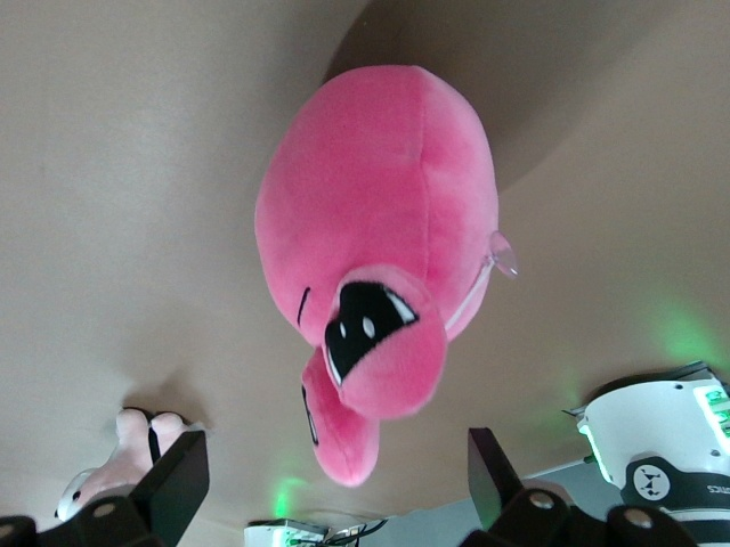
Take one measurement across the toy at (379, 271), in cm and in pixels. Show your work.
True span ~ 12.6 cm
Edge pixels: (272, 295), (506, 243)
Span in the image = sqrt((506 - 272)**2 + (295 - 243)**2) = 240 px
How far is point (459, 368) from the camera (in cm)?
54.2
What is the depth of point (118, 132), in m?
0.307
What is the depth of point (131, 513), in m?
0.102
